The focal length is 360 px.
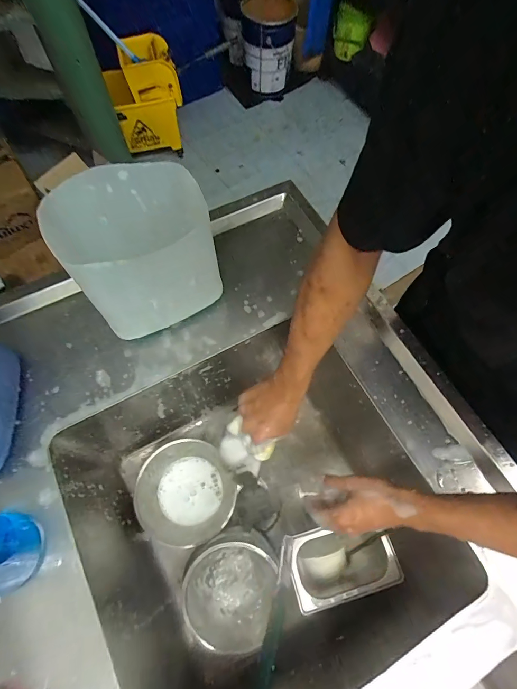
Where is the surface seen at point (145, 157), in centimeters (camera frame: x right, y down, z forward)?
(-62.5, -103.5, 199.5)

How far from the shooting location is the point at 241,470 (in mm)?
612

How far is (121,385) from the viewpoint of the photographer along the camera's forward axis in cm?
56.8

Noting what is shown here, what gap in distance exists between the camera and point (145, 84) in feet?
5.46

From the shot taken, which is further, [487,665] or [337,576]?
[337,576]

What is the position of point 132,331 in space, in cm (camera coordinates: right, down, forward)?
(-19.5, -2.0, 56.1)

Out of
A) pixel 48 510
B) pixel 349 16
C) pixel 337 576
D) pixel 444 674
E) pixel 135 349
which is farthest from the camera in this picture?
pixel 349 16

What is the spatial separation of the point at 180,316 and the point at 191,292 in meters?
0.06

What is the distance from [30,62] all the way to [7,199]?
2.151ft

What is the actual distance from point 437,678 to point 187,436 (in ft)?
1.90

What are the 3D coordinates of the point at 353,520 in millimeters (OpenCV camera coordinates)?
(128, 236, 483)

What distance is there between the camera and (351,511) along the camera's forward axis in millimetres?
487

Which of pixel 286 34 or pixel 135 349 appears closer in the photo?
pixel 135 349

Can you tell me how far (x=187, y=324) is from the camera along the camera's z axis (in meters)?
0.60

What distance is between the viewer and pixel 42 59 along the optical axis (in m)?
1.52

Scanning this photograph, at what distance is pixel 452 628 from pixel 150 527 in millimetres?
526

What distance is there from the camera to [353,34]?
7.006 ft

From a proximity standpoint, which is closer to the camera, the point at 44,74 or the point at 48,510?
the point at 48,510

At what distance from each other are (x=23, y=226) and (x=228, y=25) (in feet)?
5.88

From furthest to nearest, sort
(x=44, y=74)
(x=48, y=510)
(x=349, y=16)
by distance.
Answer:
(x=349, y=16) > (x=44, y=74) > (x=48, y=510)

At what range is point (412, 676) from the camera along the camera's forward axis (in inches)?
16.91

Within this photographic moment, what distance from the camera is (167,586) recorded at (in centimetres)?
70.8

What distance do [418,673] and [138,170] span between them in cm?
71.1
